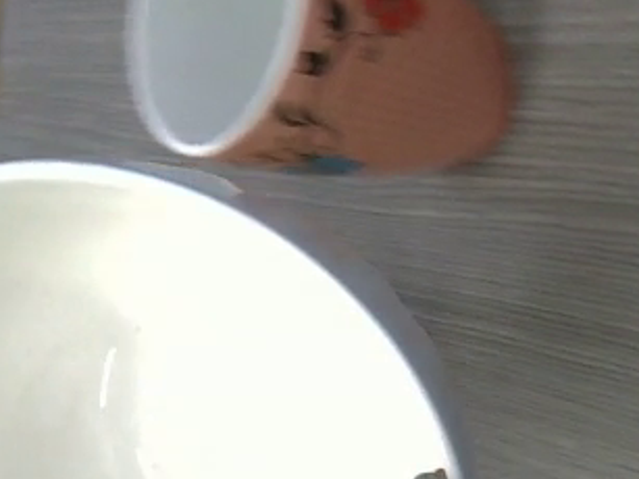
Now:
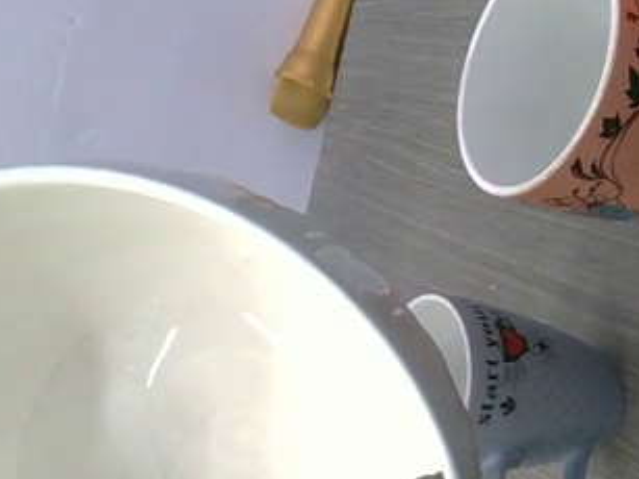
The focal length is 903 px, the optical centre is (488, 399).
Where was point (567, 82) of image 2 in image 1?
[258, 30]
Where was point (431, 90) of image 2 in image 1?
[109, 71]
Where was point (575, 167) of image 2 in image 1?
[282, 113]
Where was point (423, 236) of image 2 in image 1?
hidden
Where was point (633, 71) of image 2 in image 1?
out of view
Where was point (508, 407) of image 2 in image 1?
hidden
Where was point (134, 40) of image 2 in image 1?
out of view
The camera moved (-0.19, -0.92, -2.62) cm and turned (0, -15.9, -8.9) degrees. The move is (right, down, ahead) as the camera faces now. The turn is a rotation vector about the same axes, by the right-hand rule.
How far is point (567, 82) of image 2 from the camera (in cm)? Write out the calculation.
In image 1: (258, 30)
Lens distortion: small
With the camera's turn undone = (258, 30) rotated by (0, 15.9, 8.9) degrees = (570, 27)
Parallax in y = 27 - 82 = -55 px
Pixels from centre = 27 - 399 = -372 px
Depth = (focal length · move down - pixels from centre · move ahead) / parallax = (903 · (-0.92) - (-372) · (-2.62)) / (-55) = (-830.76 - 974.64) / (-55) = -1805.4 / (-55) = 32.8 cm
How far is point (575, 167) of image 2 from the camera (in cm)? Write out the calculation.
In image 1: (282, 113)
Lens distortion: small
With the camera's turn undone = (282, 113) rotated by (0, 15.9, 8.9) degrees = (581, 109)
Parallax in y = 109 - 167 = -58 px
Pixels from centre = 109 - 399 = -290 px
Depth = (focal length · move down - pixels from centre · move ahead) / parallax = (903 · (-0.92) - (-290) · (-2.62)) / (-58) = (-830.76 - 759.8) / (-58) = -1590.56 / (-58) = 27.4 cm
